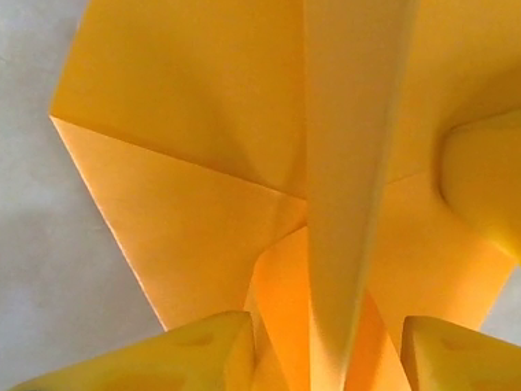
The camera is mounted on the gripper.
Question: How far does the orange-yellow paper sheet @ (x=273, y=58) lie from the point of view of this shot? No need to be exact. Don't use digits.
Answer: nine centimetres

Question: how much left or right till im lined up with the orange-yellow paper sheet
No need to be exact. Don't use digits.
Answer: one centimetre to the left

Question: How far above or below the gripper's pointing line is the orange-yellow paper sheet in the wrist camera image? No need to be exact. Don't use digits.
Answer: four centimetres up

